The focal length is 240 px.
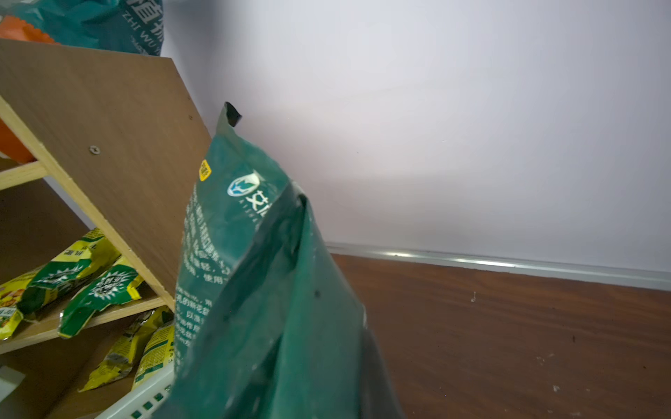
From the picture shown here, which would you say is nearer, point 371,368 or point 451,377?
point 371,368

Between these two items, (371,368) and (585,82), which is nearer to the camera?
(371,368)

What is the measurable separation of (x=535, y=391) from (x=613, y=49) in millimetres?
342

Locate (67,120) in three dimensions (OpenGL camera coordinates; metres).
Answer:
(-0.238, 0.072, -0.205)

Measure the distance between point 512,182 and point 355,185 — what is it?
24.3 cm

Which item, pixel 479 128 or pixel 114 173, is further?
pixel 479 128

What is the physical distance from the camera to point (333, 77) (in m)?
0.353

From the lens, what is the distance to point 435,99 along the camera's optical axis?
12.53 inches

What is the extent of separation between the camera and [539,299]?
13.16 inches

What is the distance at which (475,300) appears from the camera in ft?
1.175

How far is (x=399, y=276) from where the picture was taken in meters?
0.427

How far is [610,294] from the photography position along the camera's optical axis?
0.315 metres

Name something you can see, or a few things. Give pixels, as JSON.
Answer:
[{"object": "bag", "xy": [254, 291]}]

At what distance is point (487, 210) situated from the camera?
37.2 cm

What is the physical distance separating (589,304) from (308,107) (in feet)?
1.579

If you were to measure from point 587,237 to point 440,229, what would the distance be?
194 mm

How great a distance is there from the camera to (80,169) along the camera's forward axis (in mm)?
208

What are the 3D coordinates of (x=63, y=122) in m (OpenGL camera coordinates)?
(-0.239, 0.070, -0.202)
